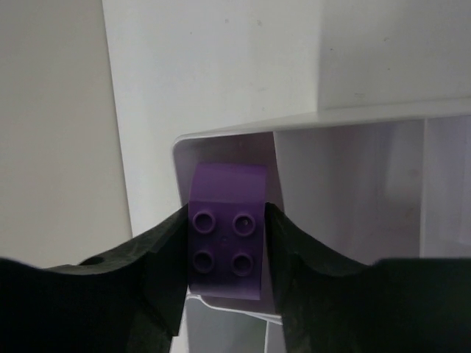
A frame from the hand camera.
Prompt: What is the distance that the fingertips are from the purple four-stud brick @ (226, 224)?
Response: I estimate 2.6 centimeters.

